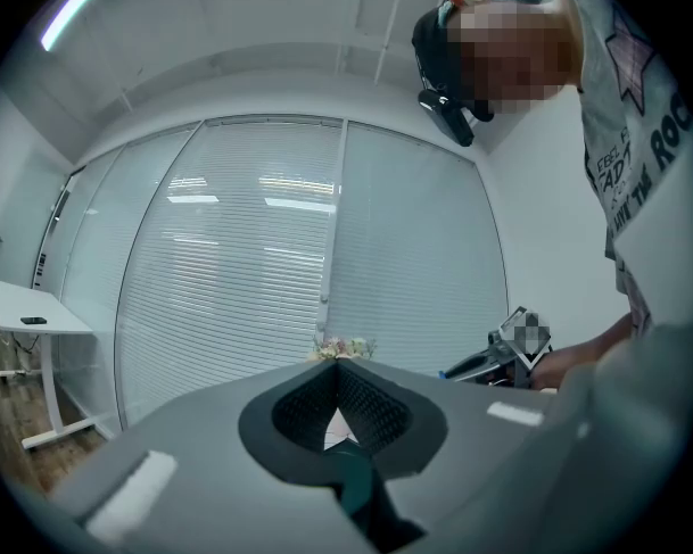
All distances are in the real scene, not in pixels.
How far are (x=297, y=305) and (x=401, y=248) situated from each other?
0.53m

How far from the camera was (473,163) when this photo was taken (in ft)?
3.71

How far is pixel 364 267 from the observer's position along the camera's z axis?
2.405 feet

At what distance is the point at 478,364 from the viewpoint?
24.2 centimetres

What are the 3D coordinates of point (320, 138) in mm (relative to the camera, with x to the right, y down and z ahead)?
(-155, -871, 892)

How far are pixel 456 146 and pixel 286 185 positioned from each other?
149.8 cm

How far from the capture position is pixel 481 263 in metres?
0.87

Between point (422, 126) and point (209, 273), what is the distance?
1.84m

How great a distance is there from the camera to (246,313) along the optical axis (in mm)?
604

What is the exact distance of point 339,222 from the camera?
0.76 m

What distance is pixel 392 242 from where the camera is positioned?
78.4 centimetres

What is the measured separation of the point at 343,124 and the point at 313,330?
1.30 metres

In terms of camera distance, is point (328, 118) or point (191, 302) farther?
point (328, 118)

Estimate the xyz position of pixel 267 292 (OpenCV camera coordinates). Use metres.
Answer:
(-0.310, 0.064, 0.637)

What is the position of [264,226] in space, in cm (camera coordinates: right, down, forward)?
(-36.1, -22.3, 69.6)

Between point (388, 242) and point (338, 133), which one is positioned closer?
point (388, 242)

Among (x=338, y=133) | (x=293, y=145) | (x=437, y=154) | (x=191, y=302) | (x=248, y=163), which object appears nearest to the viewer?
(x=191, y=302)

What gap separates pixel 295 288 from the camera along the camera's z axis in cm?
66.0

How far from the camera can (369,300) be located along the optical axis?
2.310 ft

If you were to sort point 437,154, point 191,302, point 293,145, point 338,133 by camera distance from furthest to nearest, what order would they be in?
point 437,154, point 338,133, point 293,145, point 191,302

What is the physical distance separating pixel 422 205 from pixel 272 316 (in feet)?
3.08

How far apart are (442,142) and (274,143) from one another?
4.222ft
